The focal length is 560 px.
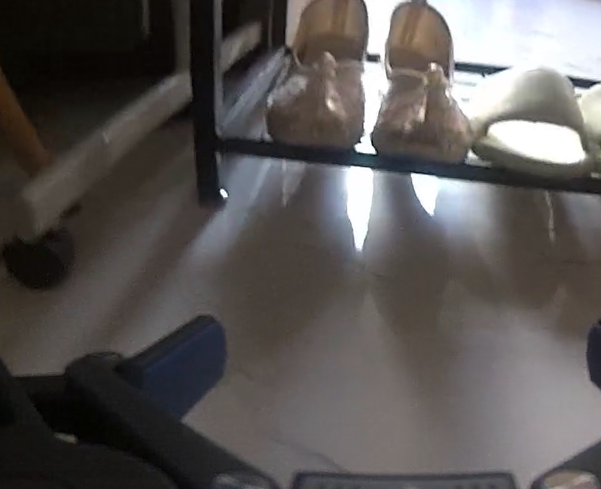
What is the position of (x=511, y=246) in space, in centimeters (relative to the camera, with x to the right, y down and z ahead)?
(17.0, 0.3, 43.1)

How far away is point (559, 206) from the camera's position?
19.07 inches

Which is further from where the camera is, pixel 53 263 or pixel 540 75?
pixel 540 75

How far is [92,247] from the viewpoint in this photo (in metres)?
0.425

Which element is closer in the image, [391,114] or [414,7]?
[391,114]

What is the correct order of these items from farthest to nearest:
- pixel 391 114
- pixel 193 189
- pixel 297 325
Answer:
pixel 193 189 → pixel 391 114 → pixel 297 325

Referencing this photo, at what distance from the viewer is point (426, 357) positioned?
0.333 metres

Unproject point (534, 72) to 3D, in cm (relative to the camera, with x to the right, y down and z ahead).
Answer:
(20.6, -15.3, 45.2)

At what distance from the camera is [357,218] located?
0.465 meters

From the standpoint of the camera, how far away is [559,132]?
0.428m

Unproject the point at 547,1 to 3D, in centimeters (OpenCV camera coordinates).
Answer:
(96.5, -96.8, 192.6)

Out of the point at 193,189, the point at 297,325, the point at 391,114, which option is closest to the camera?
the point at 297,325

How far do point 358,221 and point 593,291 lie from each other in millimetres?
197

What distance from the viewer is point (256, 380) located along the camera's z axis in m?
0.319

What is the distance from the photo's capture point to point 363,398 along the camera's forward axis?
1.011ft

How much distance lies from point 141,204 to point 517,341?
1.065 ft

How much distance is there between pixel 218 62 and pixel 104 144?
0.109 m

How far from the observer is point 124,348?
338mm

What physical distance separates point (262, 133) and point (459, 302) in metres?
0.223

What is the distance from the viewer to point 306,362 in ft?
1.087

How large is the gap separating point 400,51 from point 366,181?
12.5 centimetres

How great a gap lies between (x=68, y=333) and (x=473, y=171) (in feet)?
1.059

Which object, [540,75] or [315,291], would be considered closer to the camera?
[315,291]
